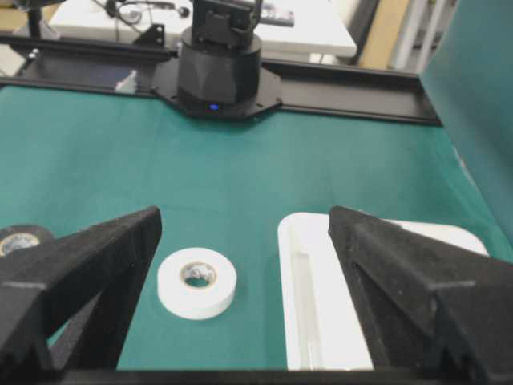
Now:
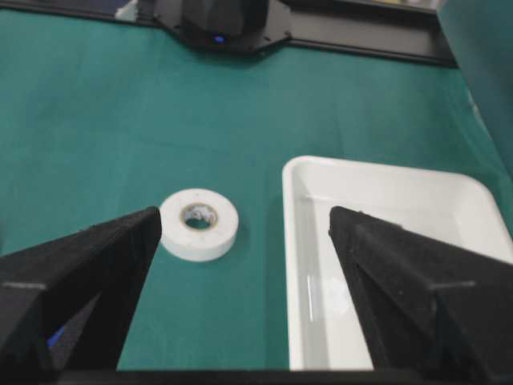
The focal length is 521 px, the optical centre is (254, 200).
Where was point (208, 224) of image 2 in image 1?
[207, 282]
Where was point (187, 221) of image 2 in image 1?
[187, 280]
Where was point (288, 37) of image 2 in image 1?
[280, 103]
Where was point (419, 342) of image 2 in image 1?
on the gripper
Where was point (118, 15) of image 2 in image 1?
[118, 88]
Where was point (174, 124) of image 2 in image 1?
[172, 188]
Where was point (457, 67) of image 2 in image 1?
[441, 126]
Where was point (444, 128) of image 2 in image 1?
[433, 183]
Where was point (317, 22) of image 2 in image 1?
[307, 89]
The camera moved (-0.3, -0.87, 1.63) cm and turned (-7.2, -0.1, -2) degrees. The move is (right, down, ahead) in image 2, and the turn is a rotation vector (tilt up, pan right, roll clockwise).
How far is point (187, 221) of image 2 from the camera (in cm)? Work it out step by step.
In image 1: (187, 280)
Lens distortion: small
Without the rotation = (187, 280) rotated by (7.2, 0.1, 2) degrees = (187, 212)
Shift in y = 212 - 221 = -9 px, too small to triangulate
Depth by eye: about 49.6 cm
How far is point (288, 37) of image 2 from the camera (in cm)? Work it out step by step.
In image 1: (280, 103)
Lens distortion: small
Without the rotation = (280, 103) rotated by (7.2, 0.1, 2) degrees = (286, 34)
Shift in y = 34 - 37 = -3 px, too small to triangulate
Depth by eye: about 73.6 cm
